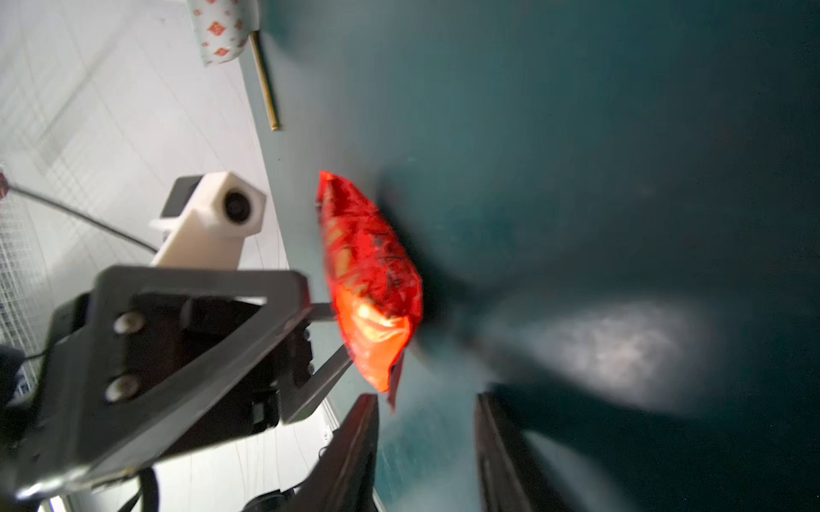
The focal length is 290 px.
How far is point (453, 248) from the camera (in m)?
0.10
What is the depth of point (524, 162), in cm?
6.7
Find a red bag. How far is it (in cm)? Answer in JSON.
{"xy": [374, 281], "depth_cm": 10.3}
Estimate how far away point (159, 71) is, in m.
0.51
